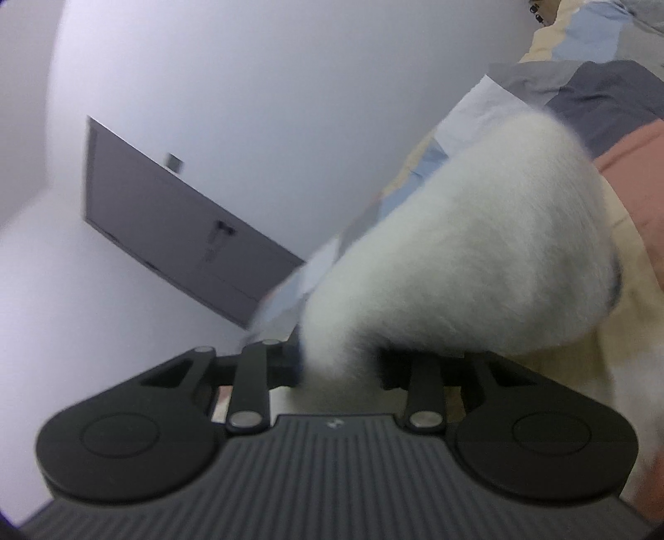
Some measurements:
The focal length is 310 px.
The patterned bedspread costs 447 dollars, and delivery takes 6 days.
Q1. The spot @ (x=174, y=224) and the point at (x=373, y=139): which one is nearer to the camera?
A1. point at (x=373, y=139)

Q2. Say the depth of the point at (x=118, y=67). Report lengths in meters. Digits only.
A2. 1.04

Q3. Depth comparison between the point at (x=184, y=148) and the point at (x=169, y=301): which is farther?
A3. point at (x=169, y=301)

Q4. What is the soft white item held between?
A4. The gripper's black jaws

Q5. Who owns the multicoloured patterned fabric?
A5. Can't tell from the photo

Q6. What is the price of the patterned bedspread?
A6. 447 dollars

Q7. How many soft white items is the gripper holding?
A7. The gripper is holding one soft white item.

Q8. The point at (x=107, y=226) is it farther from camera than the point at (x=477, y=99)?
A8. yes

